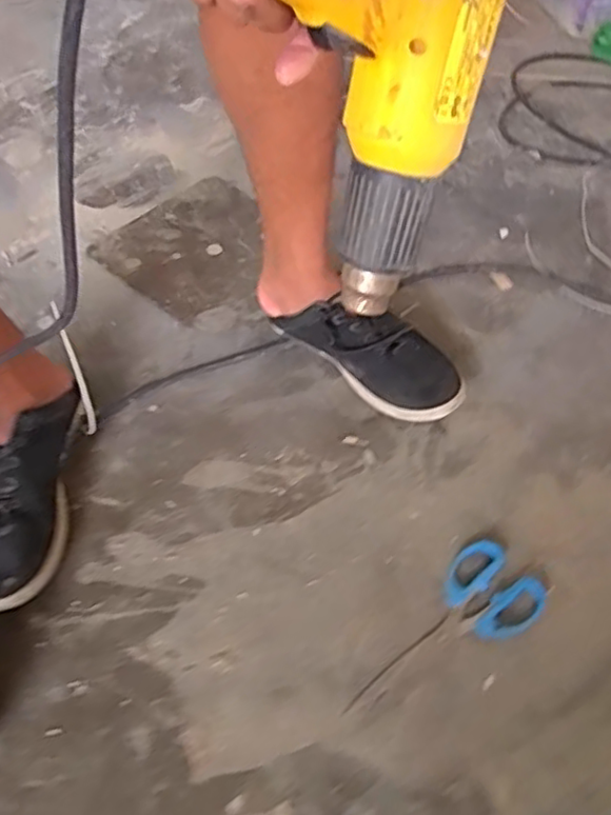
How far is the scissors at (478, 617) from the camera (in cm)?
58.2
